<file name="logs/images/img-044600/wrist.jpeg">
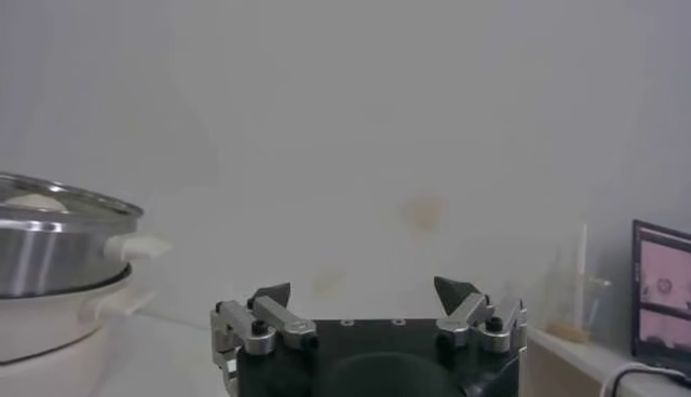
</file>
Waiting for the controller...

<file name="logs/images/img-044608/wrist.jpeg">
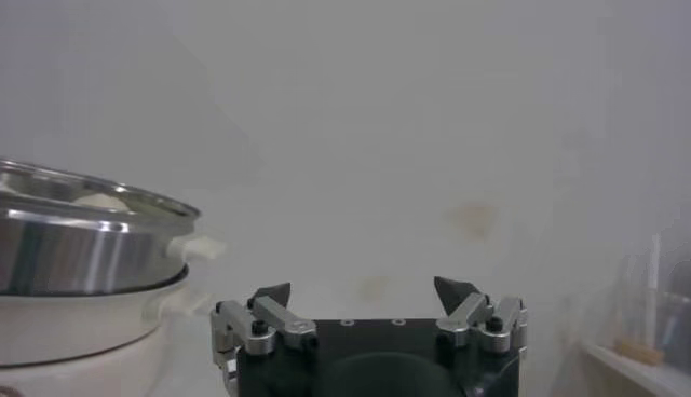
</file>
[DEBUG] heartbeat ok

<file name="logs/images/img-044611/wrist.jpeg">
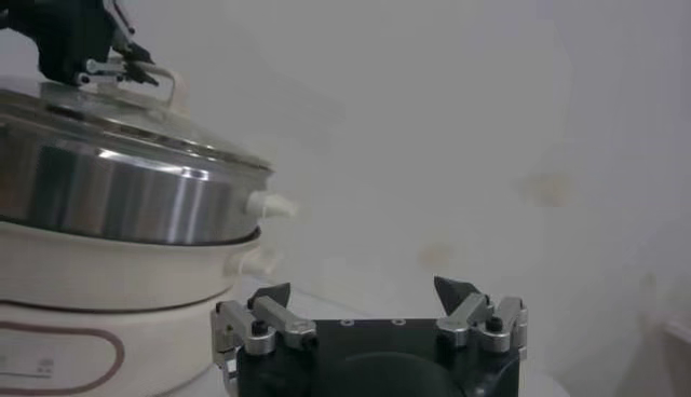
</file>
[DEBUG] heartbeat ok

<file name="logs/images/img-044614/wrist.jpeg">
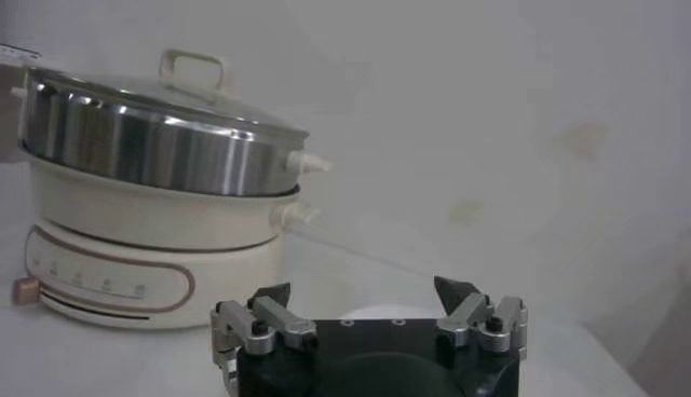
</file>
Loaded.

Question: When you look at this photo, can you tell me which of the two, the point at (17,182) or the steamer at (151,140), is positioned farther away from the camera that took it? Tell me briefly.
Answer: Probably the point at (17,182).

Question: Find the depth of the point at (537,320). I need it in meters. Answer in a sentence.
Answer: The camera is 0.627 m from the point at (537,320).

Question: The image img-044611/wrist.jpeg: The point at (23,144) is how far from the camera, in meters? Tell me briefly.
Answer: Looks like 0.231 m.

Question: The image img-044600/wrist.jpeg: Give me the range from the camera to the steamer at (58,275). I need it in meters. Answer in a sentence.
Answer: It's roughly 0.315 m from the lens.

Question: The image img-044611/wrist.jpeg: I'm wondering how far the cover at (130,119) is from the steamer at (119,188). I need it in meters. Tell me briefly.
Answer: About 0.059 m.

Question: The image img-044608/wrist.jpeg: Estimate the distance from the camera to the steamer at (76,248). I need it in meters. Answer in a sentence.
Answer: I'd say 0.287 m.

